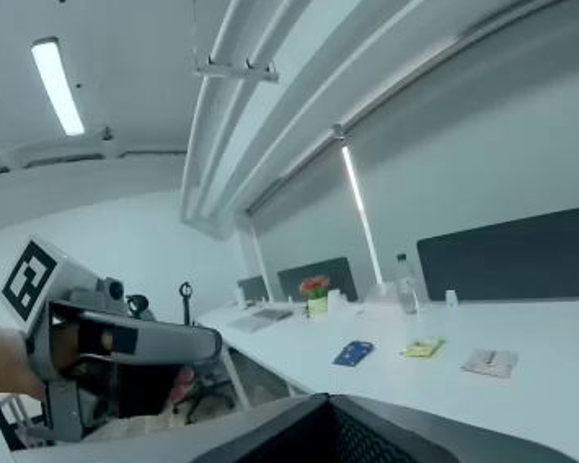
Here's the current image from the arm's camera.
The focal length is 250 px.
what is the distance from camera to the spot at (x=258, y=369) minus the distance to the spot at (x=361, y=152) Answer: 1.09 meters
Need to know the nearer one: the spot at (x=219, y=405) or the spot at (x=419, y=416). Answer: the spot at (x=419, y=416)
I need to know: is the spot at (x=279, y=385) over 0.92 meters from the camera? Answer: yes
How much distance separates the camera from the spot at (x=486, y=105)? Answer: 0.76 meters
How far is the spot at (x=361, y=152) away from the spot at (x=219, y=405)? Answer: 2.29 meters
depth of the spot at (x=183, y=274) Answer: 3.26 meters
